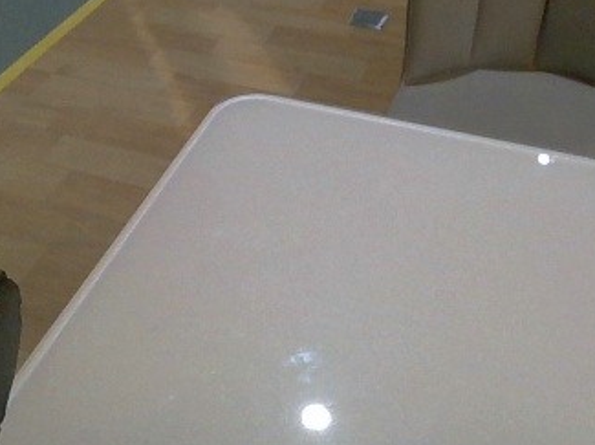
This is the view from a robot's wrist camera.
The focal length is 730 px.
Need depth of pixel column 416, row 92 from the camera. 130.2 cm
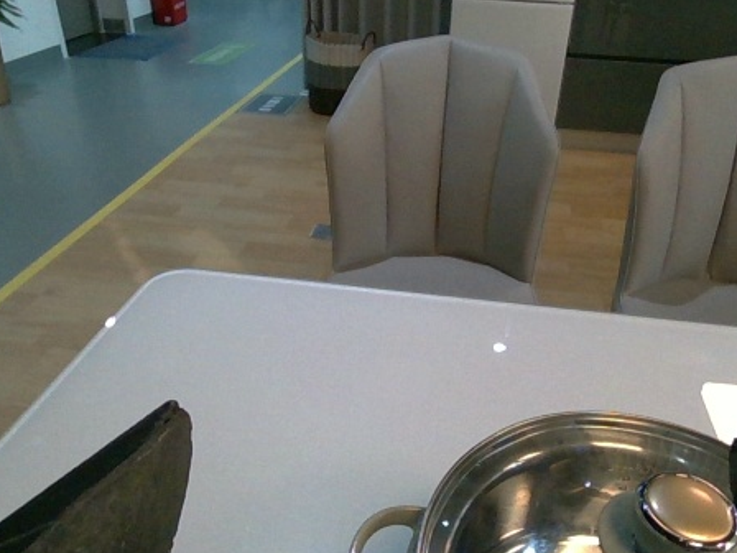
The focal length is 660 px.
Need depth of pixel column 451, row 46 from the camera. 141.7 cm
